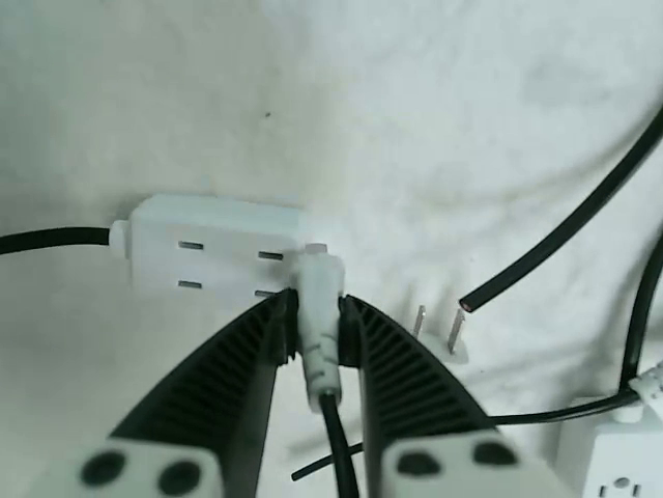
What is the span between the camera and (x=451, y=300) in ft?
0.52

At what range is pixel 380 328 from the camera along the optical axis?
0.382 ft

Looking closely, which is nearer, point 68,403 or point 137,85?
point 137,85

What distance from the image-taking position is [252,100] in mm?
134

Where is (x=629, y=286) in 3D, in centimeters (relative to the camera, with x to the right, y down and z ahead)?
(9.5, 1.2, 15.4)

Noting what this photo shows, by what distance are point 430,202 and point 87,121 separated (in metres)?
0.10

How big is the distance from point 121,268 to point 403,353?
0.10 meters

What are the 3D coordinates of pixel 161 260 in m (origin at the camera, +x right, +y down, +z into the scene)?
(-0.057, 0.004, 0.148)

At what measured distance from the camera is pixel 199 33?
0.13 meters

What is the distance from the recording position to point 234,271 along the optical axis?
14.9 centimetres

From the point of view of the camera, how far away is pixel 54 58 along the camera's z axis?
131 mm

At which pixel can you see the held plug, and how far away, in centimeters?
(313, 272), 13.6 centimeters

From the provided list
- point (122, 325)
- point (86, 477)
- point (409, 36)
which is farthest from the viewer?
point (122, 325)

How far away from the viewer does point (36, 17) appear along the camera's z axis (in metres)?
0.13

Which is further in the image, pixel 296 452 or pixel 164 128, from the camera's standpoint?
pixel 296 452

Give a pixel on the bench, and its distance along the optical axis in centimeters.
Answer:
(435, 125), 13.4 centimeters

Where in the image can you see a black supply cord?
(52,242)

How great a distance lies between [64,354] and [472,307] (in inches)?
5.84

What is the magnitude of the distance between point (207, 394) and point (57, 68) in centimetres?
10.4

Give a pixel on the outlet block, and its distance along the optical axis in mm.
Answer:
(208, 260), 147 mm

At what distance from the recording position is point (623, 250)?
14.9cm
